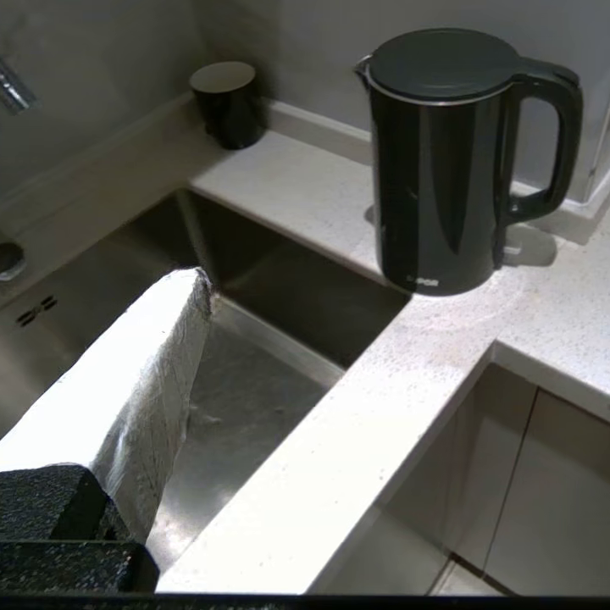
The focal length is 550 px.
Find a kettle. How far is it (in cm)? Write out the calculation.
Pixel: (449, 161)
Edges: (373, 170), (578, 146)
Size in pixels = √((578 − 373)² + (170 − 146)²) = 206 px
True size ≈ 18.6 cm
Depth = focal length × true size / size in pixels = 550 × 18.6 / 206 = 49.7 cm
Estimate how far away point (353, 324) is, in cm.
71.7
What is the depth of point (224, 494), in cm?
69.5
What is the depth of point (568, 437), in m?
0.59
